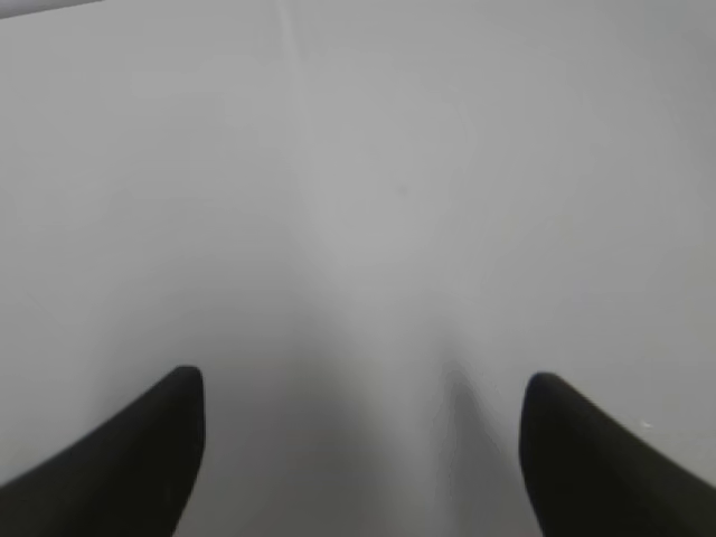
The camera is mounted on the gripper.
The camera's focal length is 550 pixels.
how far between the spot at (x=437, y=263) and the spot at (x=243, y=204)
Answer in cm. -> 8.6
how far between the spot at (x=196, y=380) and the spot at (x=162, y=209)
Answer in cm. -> 13.6
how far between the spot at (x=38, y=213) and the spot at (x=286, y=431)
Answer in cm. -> 14.1
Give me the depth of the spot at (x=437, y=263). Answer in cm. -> 21.7
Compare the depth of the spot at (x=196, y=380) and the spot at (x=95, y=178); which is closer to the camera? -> spot at (x=196, y=380)
